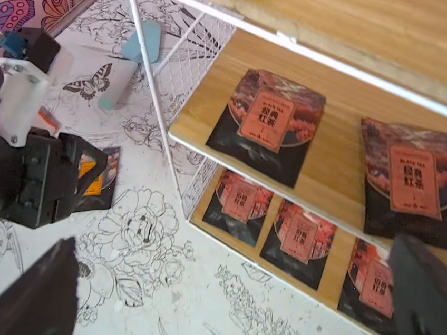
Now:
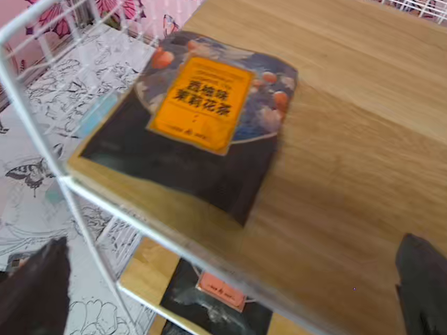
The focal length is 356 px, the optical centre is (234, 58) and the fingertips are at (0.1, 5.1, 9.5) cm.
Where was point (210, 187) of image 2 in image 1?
out of view
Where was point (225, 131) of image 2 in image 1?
out of view
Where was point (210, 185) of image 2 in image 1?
out of view
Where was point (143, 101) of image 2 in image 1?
out of view
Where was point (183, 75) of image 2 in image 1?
out of view
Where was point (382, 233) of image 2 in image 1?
[404, 2]
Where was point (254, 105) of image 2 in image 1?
out of view
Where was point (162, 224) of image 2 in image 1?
out of view
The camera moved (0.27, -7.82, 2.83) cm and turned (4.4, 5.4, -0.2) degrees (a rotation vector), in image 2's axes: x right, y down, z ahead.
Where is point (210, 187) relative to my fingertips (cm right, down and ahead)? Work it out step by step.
Match in image 1: out of view, so can't triangulate
Estimated depth ≈ 14.5 cm
Right of the camera ≈ -1.0 cm
Down from the camera ≈ 4.9 cm
Offset = (right, down, depth) - fingertips = (-1.0, 4.9, 14.5) - (0.1, 5.1, 9.5) = (-1.1, -0.2, 5.0) cm
If I closed now, would that point be between the fingertips? no
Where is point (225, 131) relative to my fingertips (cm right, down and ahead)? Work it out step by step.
Match in image 1: out of view, so can't triangulate
Estimated depth ≈ 16.1 cm
Right of the camera ≈ -0.4 cm
Down from the camera ≈ 3.1 cm
Offset = (right, down, depth) - fingertips = (-0.4, 3.1, 16.1) - (0.1, 5.1, 9.5) = (-0.5, -2.0, 6.6) cm
If I closed now, would that point be between the fingertips? no
